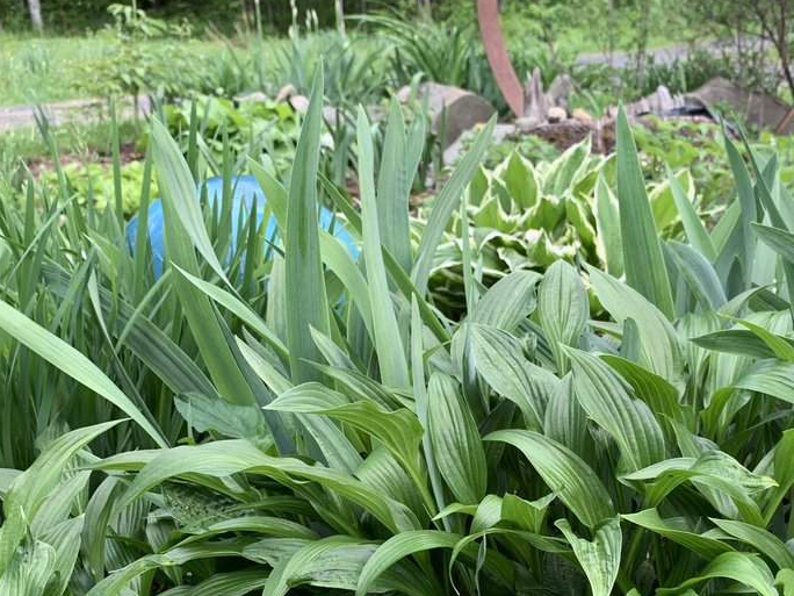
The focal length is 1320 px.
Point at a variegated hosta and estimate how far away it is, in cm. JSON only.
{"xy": [546, 217], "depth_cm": 323.9}
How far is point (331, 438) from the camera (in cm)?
188.5
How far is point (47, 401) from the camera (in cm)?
209.5
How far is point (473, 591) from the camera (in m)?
1.870
